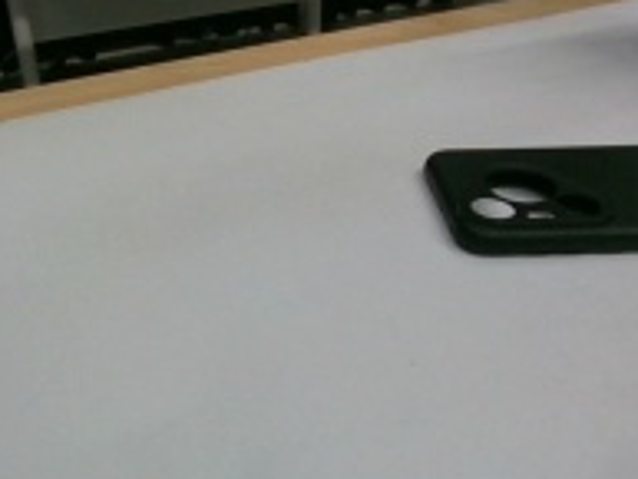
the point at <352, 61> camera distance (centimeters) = 48
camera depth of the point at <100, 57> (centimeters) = 215
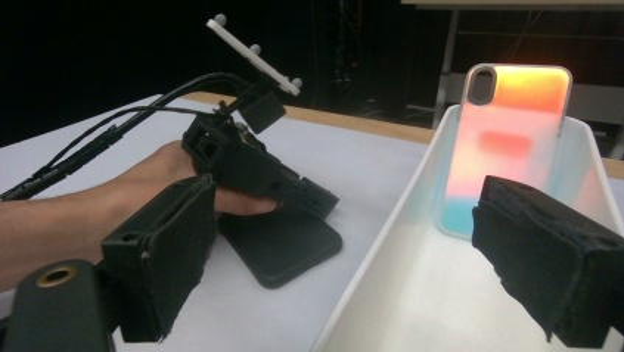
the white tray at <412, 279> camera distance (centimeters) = 24
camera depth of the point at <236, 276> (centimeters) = 25
